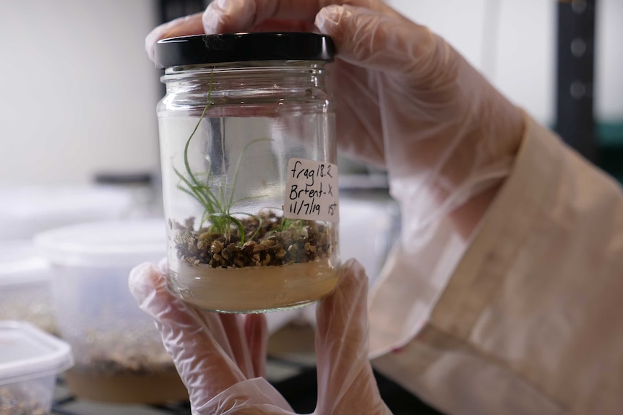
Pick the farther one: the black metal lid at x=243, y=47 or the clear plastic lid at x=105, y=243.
the clear plastic lid
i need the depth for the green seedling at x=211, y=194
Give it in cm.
roughly 42.8 centimetres
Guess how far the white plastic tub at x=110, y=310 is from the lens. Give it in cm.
roughly 56.0 centimetres
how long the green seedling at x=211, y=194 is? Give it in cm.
roughly 6.6 centimetres
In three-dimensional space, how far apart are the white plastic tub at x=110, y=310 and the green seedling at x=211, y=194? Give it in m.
roughly 0.163 metres
